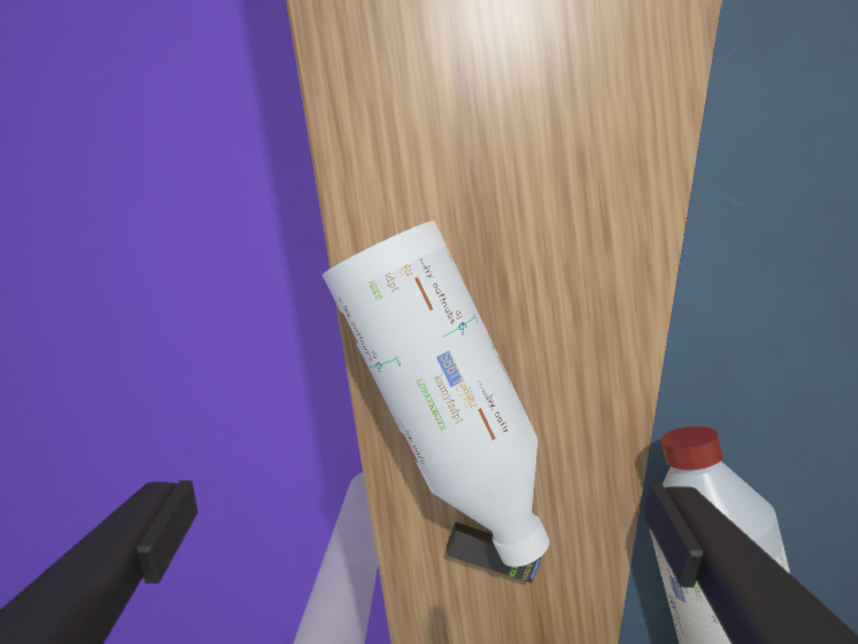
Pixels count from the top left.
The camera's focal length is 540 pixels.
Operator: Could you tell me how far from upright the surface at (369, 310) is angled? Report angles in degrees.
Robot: approximately 61°
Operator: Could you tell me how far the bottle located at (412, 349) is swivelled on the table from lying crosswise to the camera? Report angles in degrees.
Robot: approximately 64°
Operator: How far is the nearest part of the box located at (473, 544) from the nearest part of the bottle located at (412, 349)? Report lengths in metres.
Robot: approximately 0.011 metres
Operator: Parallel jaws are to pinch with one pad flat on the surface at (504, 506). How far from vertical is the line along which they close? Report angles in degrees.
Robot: approximately 29°
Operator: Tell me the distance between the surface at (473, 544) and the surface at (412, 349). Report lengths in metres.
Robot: approximately 0.145 metres
